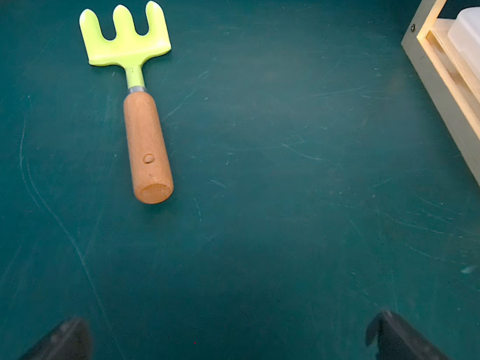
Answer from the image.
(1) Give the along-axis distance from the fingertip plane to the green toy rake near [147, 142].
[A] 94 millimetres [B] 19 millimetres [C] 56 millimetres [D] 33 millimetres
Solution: A
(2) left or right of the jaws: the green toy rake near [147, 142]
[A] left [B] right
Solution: A
